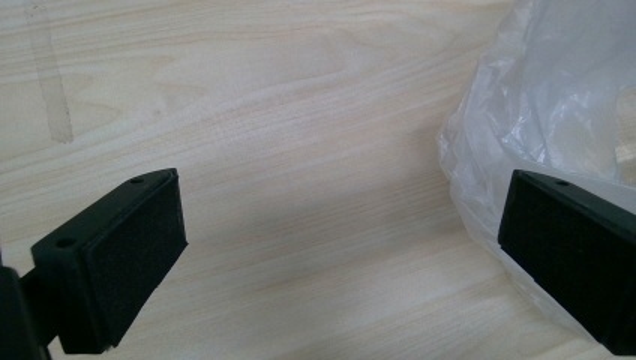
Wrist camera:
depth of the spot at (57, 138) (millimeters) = 151
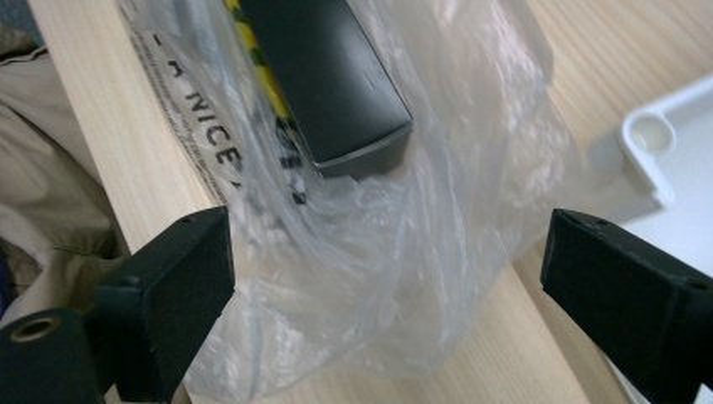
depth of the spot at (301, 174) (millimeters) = 177
